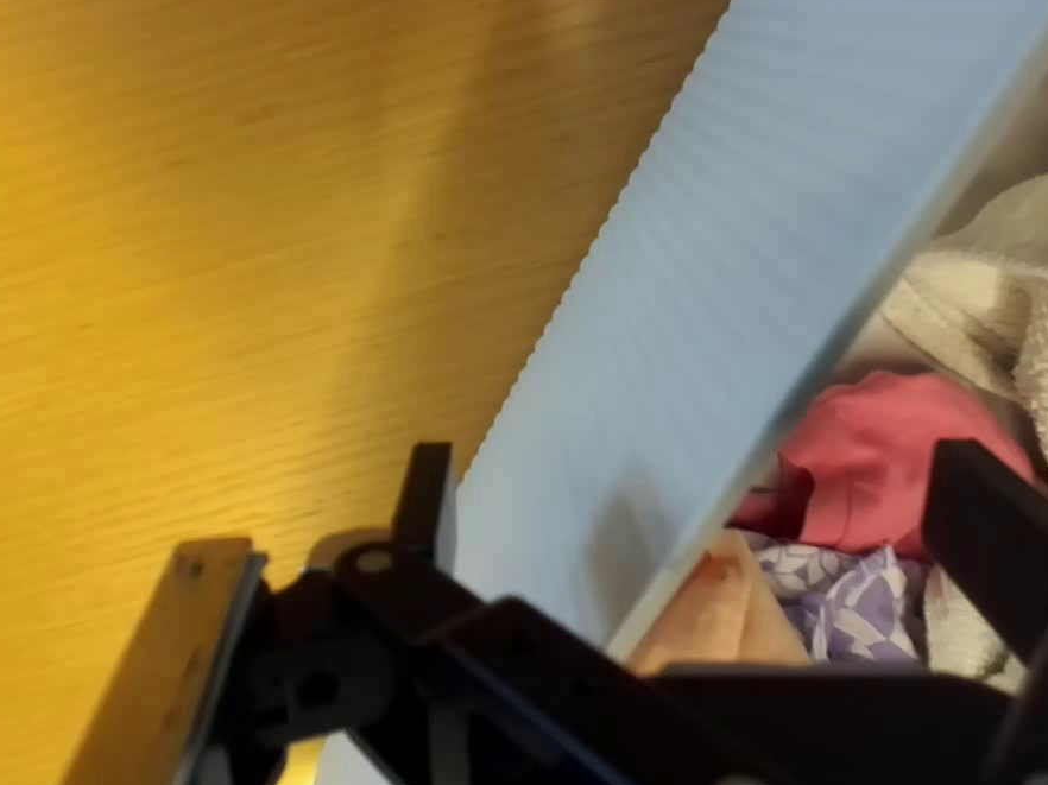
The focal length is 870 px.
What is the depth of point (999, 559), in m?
0.137
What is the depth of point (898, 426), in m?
0.285
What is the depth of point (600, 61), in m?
0.266
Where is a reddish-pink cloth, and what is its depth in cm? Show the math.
Position in the image: (876, 422)
Edge pixels: (777, 534), (984, 406)
Apparent size = √((984 - 777)² + (534 - 406)²) = 243 px
True size ≈ 8.0 cm
Depth = focal length × true size / apparent size = 870 × 8.0 / 243 = 28.6 cm
